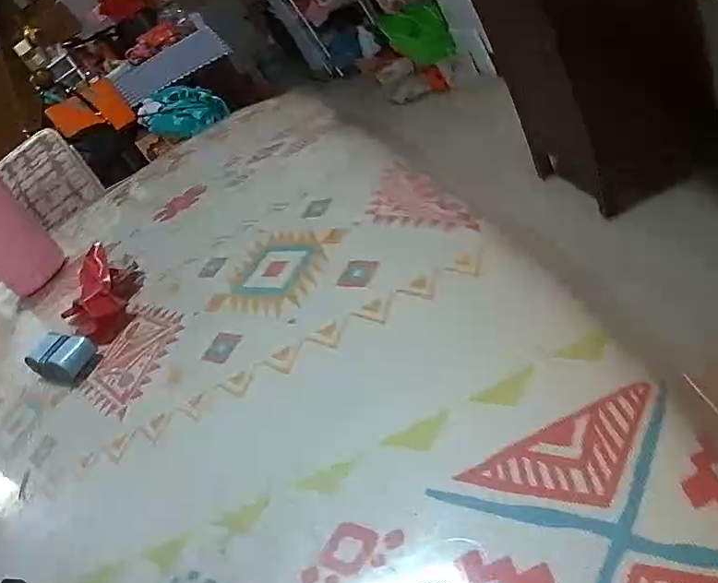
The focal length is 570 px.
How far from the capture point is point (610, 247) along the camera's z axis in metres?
1.41

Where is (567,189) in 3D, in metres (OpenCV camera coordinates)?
(0.660, -0.345, 1.694)

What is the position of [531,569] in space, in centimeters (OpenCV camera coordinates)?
(4.5, 6.4, 12.2)

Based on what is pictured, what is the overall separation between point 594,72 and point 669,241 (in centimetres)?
45.3

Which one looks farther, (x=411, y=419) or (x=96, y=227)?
(x=96, y=227)

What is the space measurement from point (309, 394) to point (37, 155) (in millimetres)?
913

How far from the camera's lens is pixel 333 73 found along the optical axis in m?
3.88

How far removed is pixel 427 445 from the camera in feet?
0.55

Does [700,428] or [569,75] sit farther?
[569,75]

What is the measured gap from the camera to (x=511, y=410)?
16.4cm

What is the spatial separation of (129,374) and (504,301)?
19.2 centimetres

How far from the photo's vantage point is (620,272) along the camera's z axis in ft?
4.34

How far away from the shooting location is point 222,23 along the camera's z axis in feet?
14.34

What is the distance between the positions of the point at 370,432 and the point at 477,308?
0.207 feet

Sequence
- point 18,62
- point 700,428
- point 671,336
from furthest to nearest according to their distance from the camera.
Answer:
point 18,62, point 671,336, point 700,428

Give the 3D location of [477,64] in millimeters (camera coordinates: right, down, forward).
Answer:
(680, -1235, 2843)

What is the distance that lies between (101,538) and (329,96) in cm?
375.4

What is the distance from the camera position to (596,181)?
1467 millimetres

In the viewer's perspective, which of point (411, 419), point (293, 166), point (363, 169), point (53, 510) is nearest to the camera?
point (411, 419)

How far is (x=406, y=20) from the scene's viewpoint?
9.204ft

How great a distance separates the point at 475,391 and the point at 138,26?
10.930 ft

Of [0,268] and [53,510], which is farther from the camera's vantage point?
[0,268]

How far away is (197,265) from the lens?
348 millimetres
